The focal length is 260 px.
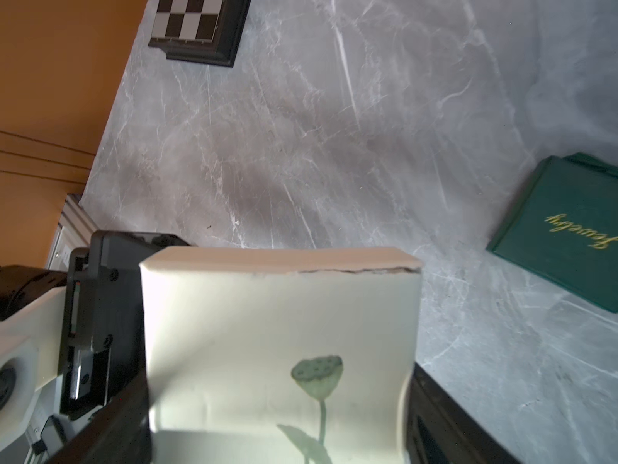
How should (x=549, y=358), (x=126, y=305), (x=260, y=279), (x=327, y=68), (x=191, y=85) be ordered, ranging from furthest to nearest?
(x=191, y=85), (x=327, y=68), (x=549, y=358), (x=126, y=305), (x=260, y=279)

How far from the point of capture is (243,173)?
1.233ft

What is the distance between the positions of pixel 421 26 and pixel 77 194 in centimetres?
73.9

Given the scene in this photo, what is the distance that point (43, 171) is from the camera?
0.489m

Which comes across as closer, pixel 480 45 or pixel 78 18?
pixel 480 45

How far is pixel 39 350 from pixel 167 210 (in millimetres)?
330

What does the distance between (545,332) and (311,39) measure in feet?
1.288

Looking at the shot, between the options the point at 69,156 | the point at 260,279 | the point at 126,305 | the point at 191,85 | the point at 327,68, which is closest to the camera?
the point at 260,279

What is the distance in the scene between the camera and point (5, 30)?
0.362 m

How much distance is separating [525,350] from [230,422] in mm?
293

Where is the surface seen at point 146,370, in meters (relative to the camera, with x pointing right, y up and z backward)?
(-0.051, -0.040, -0.077)

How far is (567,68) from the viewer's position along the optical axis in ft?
0.843

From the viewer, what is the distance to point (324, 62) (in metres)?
0.335

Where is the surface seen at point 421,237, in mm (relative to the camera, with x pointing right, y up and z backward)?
(119, -5, -295)

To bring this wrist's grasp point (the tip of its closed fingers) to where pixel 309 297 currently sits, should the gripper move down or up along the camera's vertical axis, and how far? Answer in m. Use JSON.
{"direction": "up", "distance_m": 0.030}

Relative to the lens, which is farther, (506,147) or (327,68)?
(327,68)

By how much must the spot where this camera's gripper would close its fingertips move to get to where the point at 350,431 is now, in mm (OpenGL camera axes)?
(22, -10, 11)

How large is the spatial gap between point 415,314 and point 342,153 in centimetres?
26.8

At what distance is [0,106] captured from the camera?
0.396m

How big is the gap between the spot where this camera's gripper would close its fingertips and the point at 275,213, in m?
0.274

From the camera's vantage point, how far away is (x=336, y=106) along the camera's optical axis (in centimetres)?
32.9

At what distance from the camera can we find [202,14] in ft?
1.180

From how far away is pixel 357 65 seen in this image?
32.1cm

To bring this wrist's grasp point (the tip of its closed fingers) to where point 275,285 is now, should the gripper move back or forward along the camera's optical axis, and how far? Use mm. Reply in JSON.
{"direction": "back", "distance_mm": 18}

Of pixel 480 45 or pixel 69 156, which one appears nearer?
pixel 480 45

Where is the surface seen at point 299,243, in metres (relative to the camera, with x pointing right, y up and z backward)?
(-0.015, -0.014, -0.345)

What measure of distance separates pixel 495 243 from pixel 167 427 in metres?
0.268
